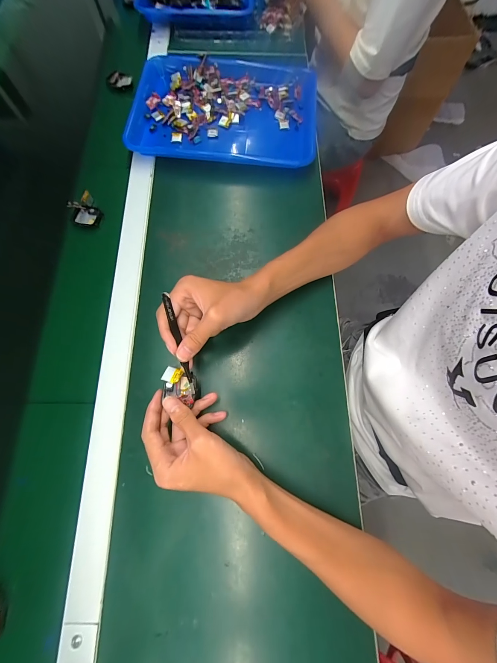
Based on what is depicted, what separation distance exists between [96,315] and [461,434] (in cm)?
100.0

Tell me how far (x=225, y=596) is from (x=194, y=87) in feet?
2.647

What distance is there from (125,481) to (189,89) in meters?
0.680

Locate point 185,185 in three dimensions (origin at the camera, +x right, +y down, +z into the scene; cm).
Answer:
(-11.3, -26.4, 48.3)

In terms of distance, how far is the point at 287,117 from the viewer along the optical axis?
0.508 meters

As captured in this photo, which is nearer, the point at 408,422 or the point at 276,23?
the point at 408,422

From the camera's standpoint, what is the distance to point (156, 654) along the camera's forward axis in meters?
0.285

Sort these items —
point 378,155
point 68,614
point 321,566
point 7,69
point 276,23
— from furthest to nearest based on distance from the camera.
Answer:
point 7,69 > point 378,155 > point 276,23 > point 68,614 > point 321,566

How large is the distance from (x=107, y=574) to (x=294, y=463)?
0.809 ft

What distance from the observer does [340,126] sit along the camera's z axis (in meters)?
0.748

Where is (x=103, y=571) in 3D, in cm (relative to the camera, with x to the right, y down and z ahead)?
(-16.6, 27.4, 30.5)

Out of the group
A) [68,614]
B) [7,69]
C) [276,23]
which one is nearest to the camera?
[68,614]

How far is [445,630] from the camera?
9.05 inches

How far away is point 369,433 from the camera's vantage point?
1.511ft

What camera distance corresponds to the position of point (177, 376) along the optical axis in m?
0.312

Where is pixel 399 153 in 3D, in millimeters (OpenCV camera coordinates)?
(782, -926, 1389)

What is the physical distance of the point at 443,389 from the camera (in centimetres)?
31.4

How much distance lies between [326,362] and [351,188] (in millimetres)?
944

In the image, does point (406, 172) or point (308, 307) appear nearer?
point (308, 307)

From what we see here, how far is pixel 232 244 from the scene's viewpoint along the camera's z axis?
1.423 ft

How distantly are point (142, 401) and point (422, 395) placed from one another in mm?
366

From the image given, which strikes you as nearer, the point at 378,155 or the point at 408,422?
the point at 408,422

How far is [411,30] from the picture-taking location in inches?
21.58
